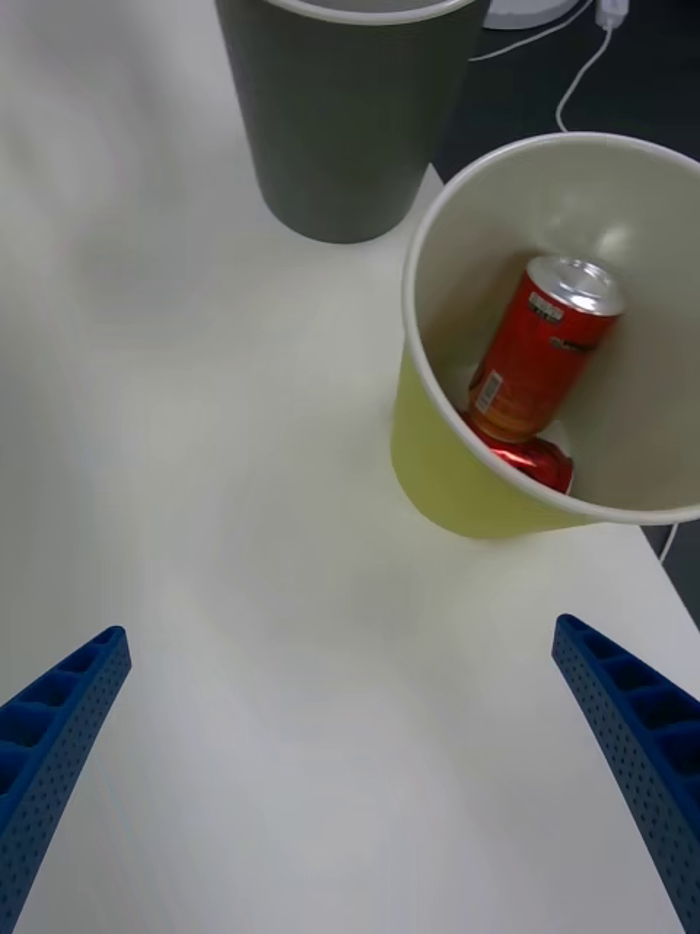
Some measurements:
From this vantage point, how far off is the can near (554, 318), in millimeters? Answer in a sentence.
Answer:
Looking through the camera, the can near (554, 318) is about 351 millimeters away.
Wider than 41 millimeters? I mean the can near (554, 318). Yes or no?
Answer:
Yes.
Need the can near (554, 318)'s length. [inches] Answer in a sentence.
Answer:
Along its longest axis, the can near (554, 318) measures 5.1 inches.
